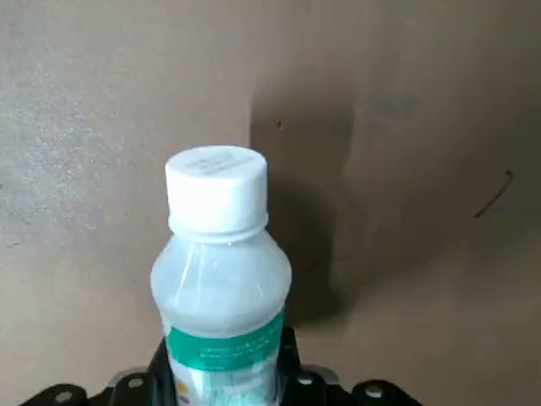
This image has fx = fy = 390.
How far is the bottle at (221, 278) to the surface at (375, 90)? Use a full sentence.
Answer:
Between the bottle at (221, 278) and the surface at (375, 90), the distance is 3.2 inches.
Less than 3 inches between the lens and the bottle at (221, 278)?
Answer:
No.
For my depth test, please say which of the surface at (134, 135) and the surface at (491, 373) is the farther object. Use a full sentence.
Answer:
Comparing the surface at (134, 135) with the surface at (491, 373), the object at greater depth is the surface at (491, 373).
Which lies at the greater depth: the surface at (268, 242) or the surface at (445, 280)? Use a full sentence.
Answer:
Of the surface at (268, 242) and the surface at (445, 280), the one farther from the camera is the surface at (445, 280).
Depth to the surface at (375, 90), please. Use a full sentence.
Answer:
The surface at (375, 90) appears at a camera distance of 5.3 inches.
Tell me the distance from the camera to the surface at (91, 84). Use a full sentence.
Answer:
The photo places the surface at (91, 84) at a depth of 5.3 inches.
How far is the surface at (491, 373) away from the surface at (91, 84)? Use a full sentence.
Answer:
As the crow flies, the surface at (491, 373) to the surface at (91, 84) is 8.4 inches.
